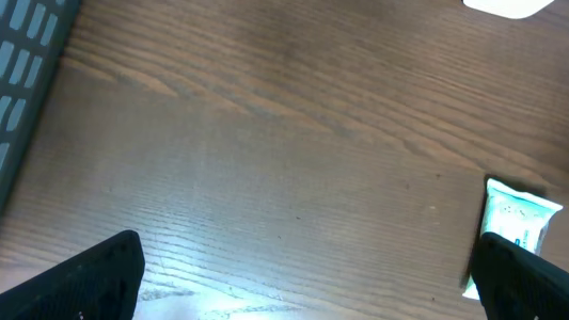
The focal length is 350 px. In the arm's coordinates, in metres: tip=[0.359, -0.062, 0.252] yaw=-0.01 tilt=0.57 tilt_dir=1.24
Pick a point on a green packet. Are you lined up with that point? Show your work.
Green packet: pixel (518, 212)
Spot straight below the gripper: (252, 182)
Error right in the picture ≈ 0.304 m
Error up in the picture ≈ -0.036 m
Picture right, in the arm's axes = (cos(yaw), sin(yaw)) = (cos(-0.01), sin(-0.01)) = (1.000, -0.010)
Picture up, in the arm's axes = (-sin(yaw), cos(yaw)) = (0.010, 1.000)
Move = error right · picture right + error up · picture up = 0.304 · (1.000, -0.010) + (-0.036) · (0.010, 1.000) = (0.304, -0.039) m
New position = tip + move = (0.359, -0.062) + (0.304, -0.039) = (0.663, -0.101) m
Distance to move = √(0.304² + (-0.039)²) = 0.306 m
Lined up (within 0.02 m)? 0.306 ≥ 0.02, so no
